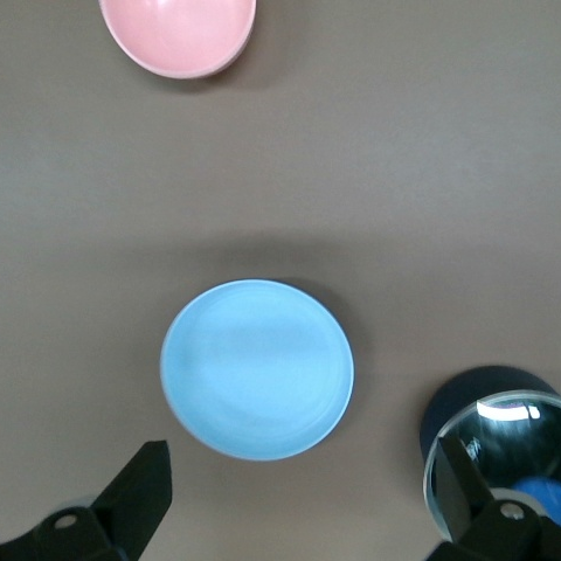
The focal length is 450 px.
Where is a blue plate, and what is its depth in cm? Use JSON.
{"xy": [258, 365], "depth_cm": 48.5}
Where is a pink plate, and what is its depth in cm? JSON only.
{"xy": [175, 37], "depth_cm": 41.9}
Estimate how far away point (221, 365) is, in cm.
48.6
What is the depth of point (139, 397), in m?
0.503
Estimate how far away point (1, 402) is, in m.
0.512
